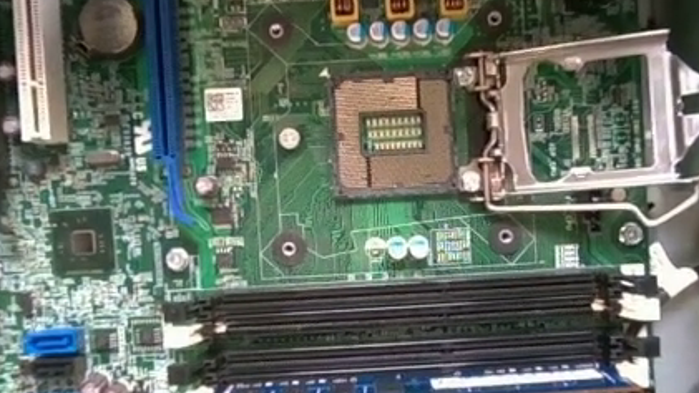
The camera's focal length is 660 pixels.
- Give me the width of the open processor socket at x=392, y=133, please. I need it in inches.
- About 1.5 in.
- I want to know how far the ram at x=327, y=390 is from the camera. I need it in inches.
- About 8.4 in.
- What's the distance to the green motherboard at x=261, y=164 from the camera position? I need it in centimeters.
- About 22.8 cm.
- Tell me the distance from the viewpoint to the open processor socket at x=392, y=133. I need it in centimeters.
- 22.6 cm.
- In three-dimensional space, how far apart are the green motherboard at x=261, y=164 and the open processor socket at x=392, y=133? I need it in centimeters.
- The distance is about 4.7 cm.
